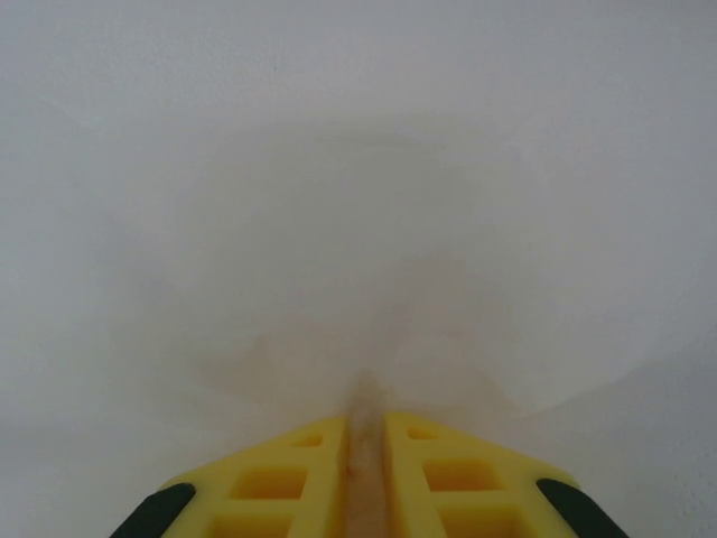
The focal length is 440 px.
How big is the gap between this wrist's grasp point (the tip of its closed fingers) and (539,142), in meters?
0.073

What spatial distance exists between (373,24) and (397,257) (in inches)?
2.17

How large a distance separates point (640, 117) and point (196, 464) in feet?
0.377

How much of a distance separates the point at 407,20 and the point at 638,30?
5.1 centimetres

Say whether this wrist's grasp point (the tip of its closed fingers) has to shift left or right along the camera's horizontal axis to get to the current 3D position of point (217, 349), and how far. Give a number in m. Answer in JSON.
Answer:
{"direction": "left", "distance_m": 0.028}

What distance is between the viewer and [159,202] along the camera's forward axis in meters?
0.088

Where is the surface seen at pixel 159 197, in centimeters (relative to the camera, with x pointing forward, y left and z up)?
(8.8, 4.1, 1.5)

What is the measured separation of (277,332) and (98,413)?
36mm

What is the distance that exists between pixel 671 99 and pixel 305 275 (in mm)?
87

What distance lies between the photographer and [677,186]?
9.1cm

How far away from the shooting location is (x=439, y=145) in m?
0.093

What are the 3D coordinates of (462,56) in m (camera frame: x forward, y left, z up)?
(0.098, -0.023, 0.048)

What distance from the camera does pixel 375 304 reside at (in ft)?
0.282

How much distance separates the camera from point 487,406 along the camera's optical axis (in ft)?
0.272

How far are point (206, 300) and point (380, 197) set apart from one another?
4.0 cm

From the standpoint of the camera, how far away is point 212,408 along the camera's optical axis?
0.082 metres

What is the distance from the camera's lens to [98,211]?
0.087m

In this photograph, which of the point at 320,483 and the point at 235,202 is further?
the point at 235,202

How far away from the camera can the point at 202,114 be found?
92 millimetres

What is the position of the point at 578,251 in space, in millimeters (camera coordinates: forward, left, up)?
(89, -45, 4)

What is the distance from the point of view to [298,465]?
70mm

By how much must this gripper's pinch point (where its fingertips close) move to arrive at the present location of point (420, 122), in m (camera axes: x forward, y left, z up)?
(0.001, -0.012, 0.067)
